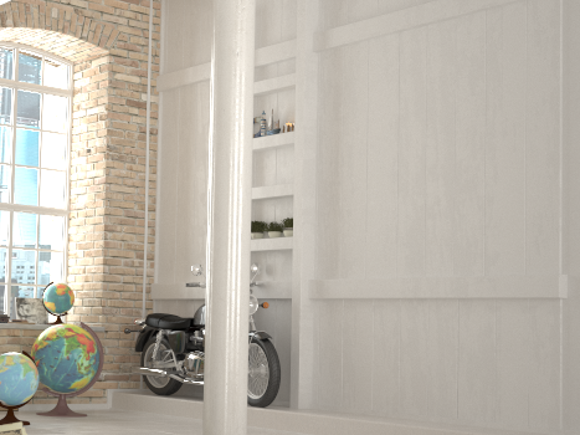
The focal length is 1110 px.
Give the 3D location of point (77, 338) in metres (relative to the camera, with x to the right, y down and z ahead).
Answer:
(-1.93, 1.12, 10.07)

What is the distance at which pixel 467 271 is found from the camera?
9135 mm

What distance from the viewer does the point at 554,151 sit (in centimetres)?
872

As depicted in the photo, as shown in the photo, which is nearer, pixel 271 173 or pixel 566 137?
pixel 566 137

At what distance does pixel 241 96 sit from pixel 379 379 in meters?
4.07

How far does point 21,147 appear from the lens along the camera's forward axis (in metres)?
11.5

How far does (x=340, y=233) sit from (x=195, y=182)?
205cm

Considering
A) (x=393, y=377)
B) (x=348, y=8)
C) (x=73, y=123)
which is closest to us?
(x=393, y=377)

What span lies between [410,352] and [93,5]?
192 inches

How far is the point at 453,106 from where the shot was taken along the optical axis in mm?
9367

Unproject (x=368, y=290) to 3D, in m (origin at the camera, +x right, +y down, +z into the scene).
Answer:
(0.63, 0.62, 9.71)

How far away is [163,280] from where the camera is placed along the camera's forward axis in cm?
1173

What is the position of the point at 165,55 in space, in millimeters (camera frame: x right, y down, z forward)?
(-1323, -1750, 12012)

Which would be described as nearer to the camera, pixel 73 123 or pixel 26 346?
pixel 26 346

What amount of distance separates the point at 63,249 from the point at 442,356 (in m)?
4.46

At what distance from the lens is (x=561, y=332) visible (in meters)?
8.56

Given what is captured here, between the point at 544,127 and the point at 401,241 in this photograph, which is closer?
the point at 544,127

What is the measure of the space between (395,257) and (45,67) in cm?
451

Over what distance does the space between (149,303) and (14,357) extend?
2.90 m

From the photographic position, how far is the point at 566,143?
8685mm

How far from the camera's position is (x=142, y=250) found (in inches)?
461

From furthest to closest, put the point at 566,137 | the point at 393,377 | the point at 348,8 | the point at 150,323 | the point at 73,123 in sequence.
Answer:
the point at 73,123
the point at 150,323
the point at 348,8
the point at 393,377
the point at 566,137

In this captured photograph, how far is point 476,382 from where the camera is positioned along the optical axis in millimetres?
8986
